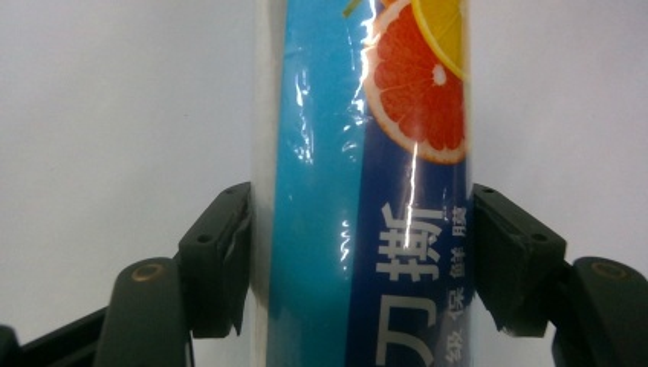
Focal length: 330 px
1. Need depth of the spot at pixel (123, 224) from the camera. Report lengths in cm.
14.7 cm.
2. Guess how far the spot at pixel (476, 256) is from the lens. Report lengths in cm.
7.9 cm.
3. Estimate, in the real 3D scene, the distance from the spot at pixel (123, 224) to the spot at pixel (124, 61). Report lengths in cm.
7.6 cm.
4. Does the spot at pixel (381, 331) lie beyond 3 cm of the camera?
Yes.
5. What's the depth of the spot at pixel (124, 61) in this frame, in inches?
6.1 in.
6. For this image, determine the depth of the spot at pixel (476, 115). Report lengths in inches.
7.0 in.
